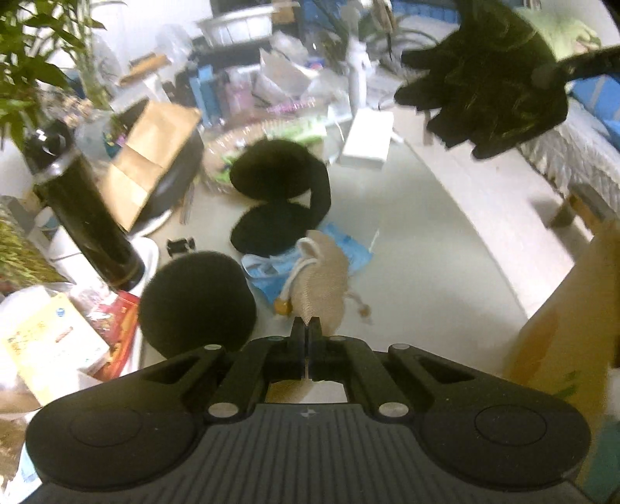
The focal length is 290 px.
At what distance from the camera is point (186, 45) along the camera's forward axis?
2.319 feet

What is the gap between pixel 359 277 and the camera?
1.058 feet

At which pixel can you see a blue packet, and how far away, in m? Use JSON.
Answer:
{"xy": [267, 271], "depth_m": 0.315}

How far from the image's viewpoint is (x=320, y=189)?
29.5 centimetres

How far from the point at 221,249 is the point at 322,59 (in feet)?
3.571

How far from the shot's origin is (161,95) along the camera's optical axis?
1.695ft

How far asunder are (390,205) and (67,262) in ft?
1.774

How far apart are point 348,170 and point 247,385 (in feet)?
1.450

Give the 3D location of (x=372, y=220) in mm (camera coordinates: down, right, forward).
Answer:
(-51, 89, 380)

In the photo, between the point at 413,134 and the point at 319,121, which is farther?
the point at 413,134

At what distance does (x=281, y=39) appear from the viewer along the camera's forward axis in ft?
2.761

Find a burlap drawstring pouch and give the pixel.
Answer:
(321, 278)

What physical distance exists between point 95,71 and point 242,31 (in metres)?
0.415

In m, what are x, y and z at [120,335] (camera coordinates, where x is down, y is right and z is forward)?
(0.089, -0.217, 0.274)

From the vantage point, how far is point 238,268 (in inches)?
11.58

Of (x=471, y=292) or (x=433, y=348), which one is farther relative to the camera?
(x=471, y=292)

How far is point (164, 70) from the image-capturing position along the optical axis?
543 millimetres

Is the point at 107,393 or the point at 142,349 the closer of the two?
the point at 107,393

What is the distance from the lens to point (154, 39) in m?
0.892
